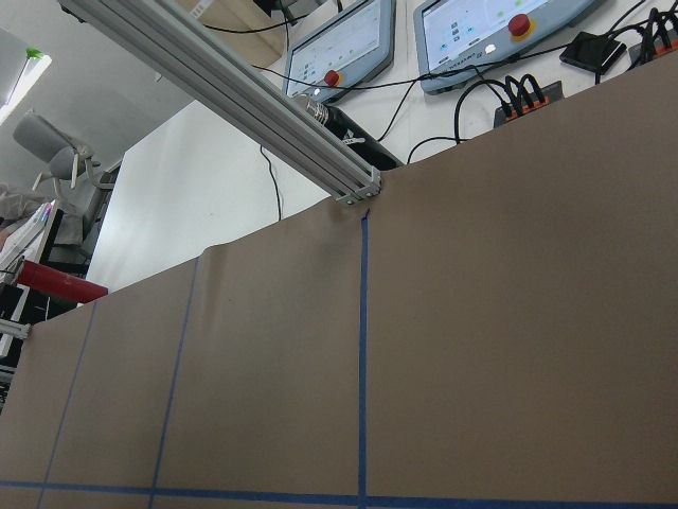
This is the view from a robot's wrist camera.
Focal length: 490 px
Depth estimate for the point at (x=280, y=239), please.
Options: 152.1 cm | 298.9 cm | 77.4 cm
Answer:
77.4 cm
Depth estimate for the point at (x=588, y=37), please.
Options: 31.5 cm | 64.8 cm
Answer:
64.8 cm
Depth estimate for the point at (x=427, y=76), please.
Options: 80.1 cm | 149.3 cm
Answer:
80.1 cm
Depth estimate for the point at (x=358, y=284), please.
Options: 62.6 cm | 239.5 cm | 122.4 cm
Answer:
62.6 cm
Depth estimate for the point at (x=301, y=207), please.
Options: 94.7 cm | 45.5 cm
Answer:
94.7 cm
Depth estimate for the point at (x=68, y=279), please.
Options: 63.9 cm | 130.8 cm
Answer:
130.8 cm
